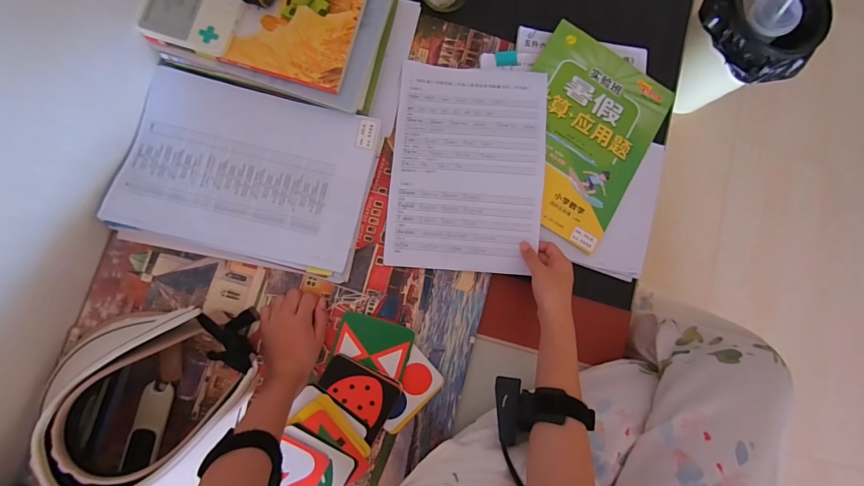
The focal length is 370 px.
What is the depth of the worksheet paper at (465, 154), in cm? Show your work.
Endpoints: (465, 69), (465, 270)
Physical size ≈ 28.3 cm
Apparent size = 270 - 69 = 201 px
Distance = focal length · physical size / apparent size = 370 · 28.3 / 201 = 52.1 cm
